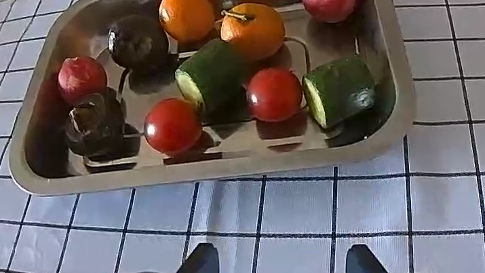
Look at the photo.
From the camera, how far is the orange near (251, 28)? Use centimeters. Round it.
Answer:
33 centimeters
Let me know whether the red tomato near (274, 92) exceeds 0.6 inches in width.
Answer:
yep
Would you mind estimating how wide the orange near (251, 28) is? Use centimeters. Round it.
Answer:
4 centimeters
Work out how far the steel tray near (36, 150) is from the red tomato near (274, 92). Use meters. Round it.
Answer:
0.16 meters
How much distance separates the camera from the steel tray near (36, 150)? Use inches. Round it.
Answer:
12 inches
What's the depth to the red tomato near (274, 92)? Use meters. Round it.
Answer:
0.30 meters
